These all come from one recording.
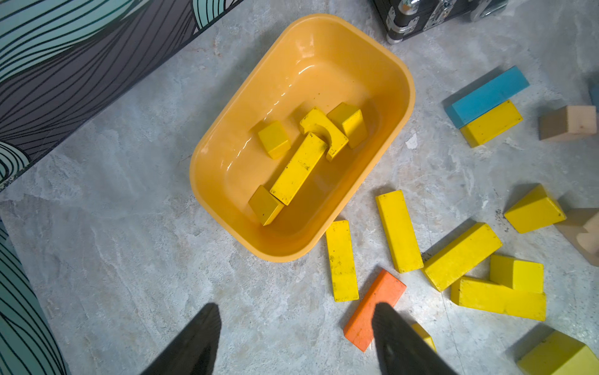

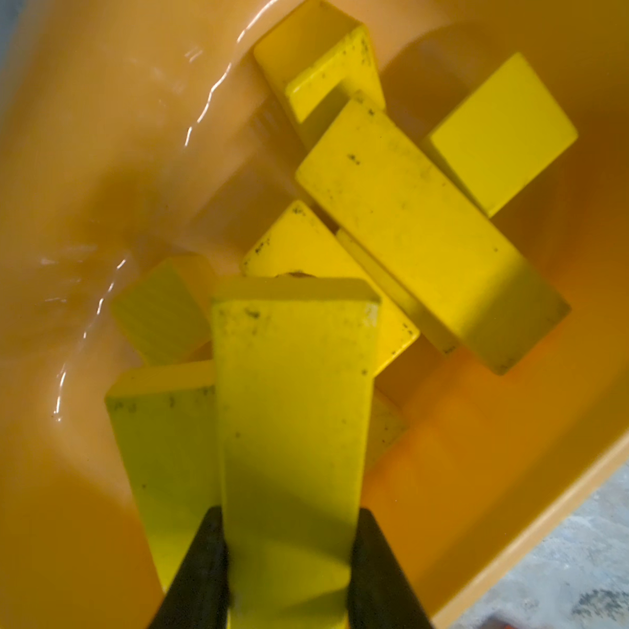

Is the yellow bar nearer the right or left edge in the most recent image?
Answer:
left
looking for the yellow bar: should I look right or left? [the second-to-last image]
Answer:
right
